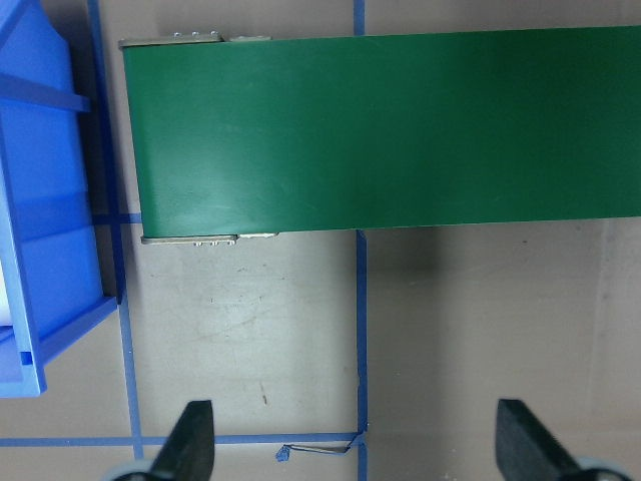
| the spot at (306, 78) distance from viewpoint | 36.4 cm |
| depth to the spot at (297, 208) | 38.1 cm |
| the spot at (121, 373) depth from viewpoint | 48.0 cm |
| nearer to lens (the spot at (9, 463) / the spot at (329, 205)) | The spot at (329, 205) |
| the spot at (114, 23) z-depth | 42.0 cm |
